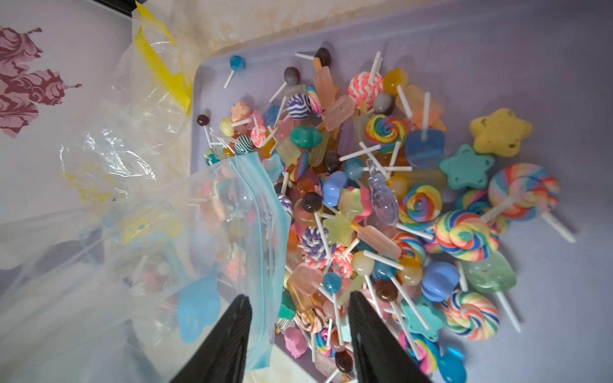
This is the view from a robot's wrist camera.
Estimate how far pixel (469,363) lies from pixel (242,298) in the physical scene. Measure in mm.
141 millimeters

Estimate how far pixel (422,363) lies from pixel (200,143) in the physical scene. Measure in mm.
317 millimeters

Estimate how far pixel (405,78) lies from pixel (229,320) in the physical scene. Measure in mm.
156 millimeters

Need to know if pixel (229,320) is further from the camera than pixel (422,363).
No

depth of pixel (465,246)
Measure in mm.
111 millimeters

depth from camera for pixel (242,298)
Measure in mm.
90 millimeters

